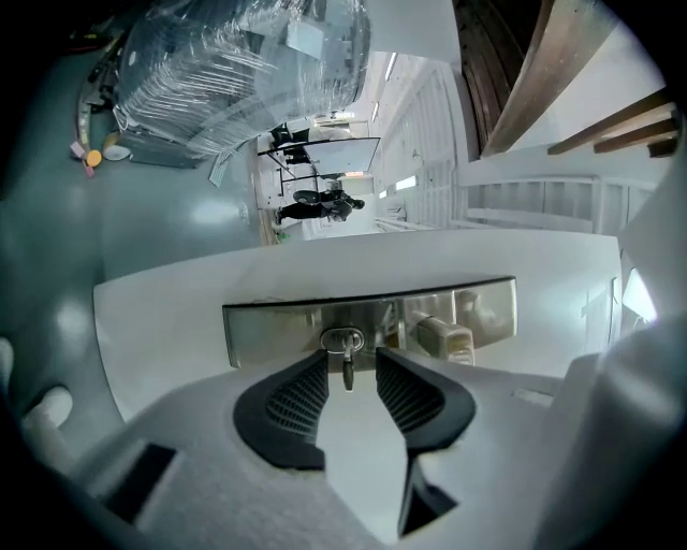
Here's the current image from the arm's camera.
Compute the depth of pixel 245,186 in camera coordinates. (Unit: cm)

148.9cm

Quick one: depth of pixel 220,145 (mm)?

524mm

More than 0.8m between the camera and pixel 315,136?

yep

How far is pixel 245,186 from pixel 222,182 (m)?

0.407m

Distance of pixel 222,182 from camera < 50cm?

nope

